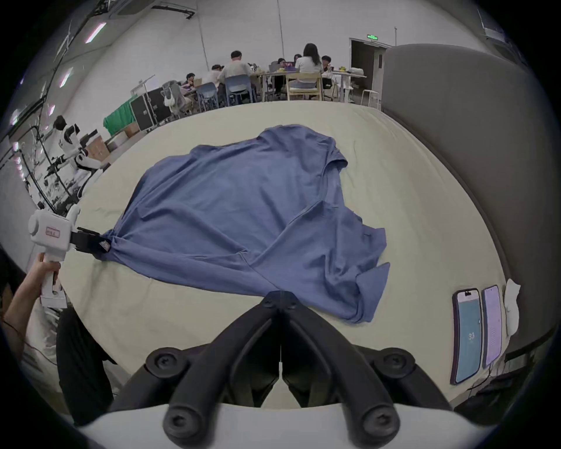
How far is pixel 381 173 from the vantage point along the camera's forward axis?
354 mm

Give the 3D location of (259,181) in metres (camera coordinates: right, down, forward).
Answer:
(-0.046, -0.095, 0.357)

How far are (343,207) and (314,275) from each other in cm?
13.5

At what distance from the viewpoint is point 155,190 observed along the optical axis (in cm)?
37.8

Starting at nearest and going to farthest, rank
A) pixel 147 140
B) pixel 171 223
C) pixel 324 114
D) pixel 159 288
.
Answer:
1. pixel 159 288
2. pixel 171 223
3. pixel 324 114
4. pixel 147 140

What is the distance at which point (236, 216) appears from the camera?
29.6 centimetres

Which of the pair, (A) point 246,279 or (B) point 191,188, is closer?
(A) point 246,279

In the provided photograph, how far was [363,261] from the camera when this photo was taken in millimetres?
216

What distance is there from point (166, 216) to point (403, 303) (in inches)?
17.84

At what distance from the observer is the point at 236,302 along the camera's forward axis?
0.20 metres

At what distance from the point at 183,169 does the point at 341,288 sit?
1.681ft

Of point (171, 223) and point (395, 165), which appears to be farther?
point (395, 165)

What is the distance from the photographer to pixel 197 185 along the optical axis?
1.234ft

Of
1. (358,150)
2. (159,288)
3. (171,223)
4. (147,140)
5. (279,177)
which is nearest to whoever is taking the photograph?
(159,288)

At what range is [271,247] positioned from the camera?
0.24 metres

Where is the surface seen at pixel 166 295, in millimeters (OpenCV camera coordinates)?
(-177, 109, 204)

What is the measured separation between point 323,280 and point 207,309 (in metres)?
0.16

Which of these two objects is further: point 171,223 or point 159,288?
point 171,223

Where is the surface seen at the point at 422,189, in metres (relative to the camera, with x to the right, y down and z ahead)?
(0.359, -0.090, 0.313)

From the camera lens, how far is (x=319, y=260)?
0.23m

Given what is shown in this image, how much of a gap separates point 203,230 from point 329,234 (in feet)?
0.70

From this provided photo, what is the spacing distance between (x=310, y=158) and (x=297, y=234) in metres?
0.22

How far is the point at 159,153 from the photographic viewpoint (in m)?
0.60
